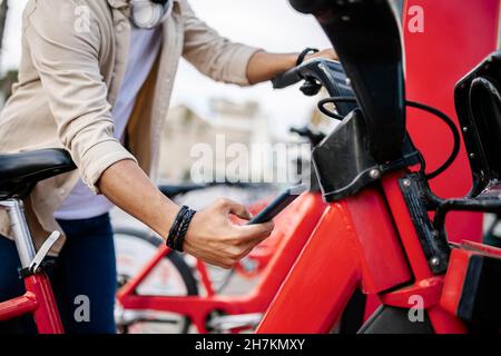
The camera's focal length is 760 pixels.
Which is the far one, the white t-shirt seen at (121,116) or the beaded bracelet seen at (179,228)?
the white t-shirt
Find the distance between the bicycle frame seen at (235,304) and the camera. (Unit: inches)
103.1 in
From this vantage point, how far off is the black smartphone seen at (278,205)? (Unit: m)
1.125 m
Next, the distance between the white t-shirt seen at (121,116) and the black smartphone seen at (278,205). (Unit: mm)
588 mm
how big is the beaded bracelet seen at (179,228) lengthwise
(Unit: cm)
6.9 cm
